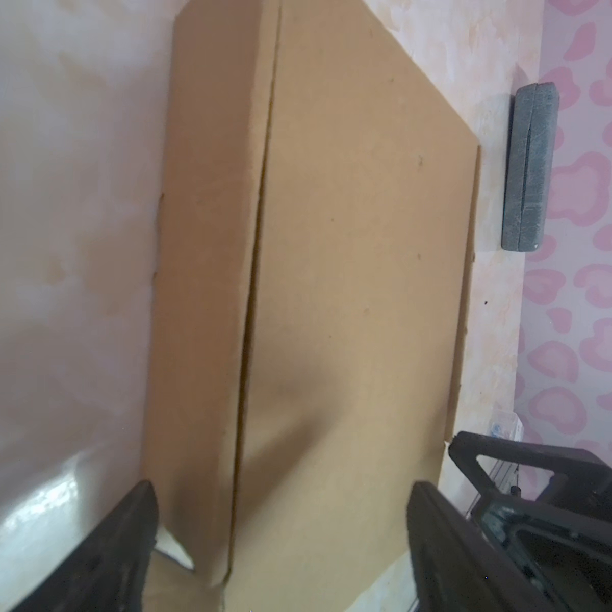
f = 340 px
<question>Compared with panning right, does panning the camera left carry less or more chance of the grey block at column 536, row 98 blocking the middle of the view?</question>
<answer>less</answer>
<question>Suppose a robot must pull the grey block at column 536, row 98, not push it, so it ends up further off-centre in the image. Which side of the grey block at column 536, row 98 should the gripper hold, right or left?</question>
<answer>right</answer>
